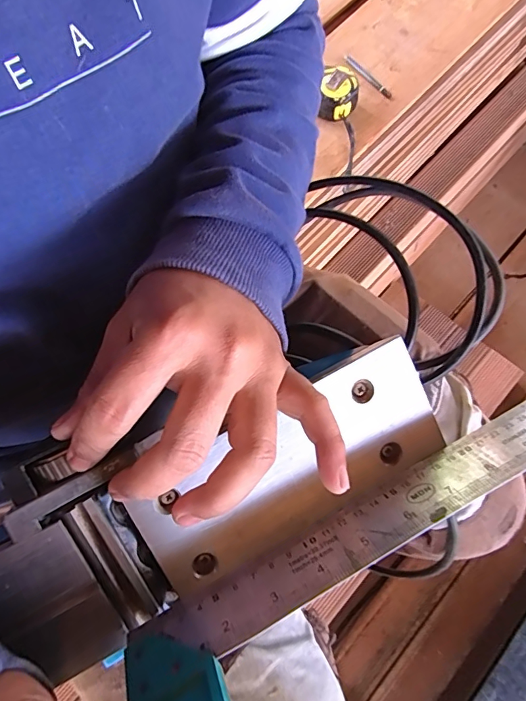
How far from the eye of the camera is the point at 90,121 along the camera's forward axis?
0.20 metres

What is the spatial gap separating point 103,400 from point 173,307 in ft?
0.15

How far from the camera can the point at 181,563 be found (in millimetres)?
219

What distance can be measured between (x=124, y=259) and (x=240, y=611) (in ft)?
0.64

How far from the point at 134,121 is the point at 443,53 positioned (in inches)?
27.32

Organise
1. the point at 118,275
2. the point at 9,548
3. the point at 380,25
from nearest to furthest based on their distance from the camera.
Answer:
the point at 9,548 < the point at 118,275 < the point at 380,25

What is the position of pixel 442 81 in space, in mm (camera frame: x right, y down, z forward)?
(293, -437, 708)

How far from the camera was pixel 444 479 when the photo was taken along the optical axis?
0.750ft

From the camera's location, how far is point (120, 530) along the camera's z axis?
0.700 feet

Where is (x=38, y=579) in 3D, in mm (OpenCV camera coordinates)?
(-106, 108, 205)

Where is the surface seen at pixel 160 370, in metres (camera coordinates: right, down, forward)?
(-0.042, 0.008, 0.176)

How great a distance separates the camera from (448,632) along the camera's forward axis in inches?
26.32

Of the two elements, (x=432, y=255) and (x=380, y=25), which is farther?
(x=432, y=255)

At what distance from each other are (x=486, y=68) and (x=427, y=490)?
0.88 m

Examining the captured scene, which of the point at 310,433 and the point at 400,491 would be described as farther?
the point at 400,491

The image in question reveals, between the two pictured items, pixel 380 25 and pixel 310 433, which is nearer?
pixel 310 433

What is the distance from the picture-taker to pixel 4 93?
0.17 m

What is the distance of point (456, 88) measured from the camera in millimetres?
755

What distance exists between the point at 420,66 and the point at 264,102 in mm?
562

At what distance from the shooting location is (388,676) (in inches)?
25.83

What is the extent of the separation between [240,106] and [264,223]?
99 millimetres

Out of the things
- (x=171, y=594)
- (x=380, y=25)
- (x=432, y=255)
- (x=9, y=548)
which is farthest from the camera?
(x=432, y=255)

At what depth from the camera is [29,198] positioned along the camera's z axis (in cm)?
20.3
